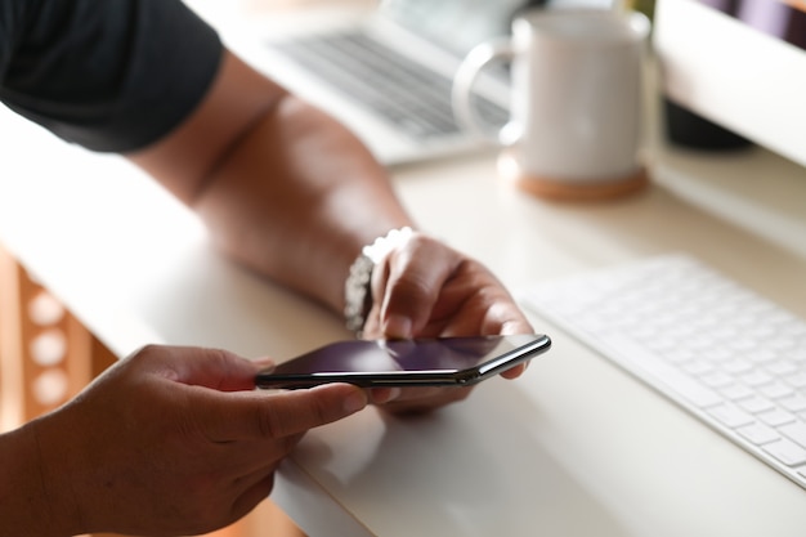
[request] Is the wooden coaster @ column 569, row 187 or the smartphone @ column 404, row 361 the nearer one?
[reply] The smartphone.
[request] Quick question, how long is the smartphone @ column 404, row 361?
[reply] 5.3 inches.
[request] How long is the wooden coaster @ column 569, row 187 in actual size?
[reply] 3.5 inches.
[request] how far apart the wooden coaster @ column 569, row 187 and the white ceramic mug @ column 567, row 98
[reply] 2.1 inches.
